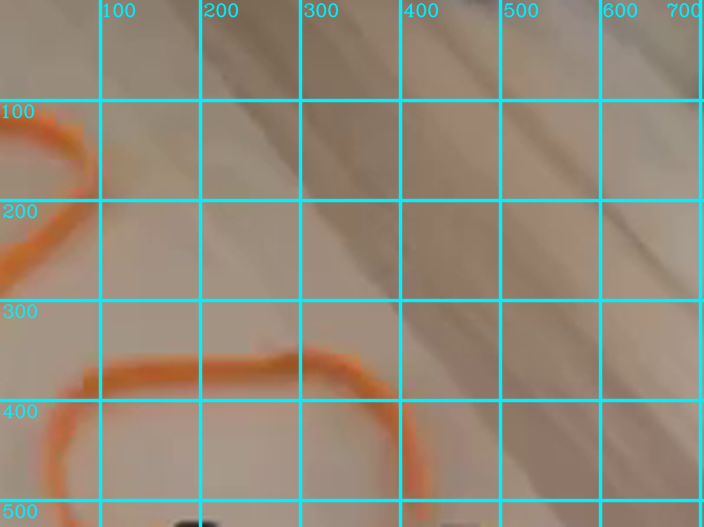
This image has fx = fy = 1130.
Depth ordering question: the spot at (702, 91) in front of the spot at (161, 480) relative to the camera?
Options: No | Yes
No
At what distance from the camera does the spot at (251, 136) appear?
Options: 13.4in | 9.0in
9.0in
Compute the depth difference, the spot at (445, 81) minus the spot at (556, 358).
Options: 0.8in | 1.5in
1.5in
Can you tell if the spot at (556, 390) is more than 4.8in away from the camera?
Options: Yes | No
Yes
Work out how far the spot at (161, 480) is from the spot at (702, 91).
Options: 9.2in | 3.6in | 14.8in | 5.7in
5.7in
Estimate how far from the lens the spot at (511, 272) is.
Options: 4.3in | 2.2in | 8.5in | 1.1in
8.5in
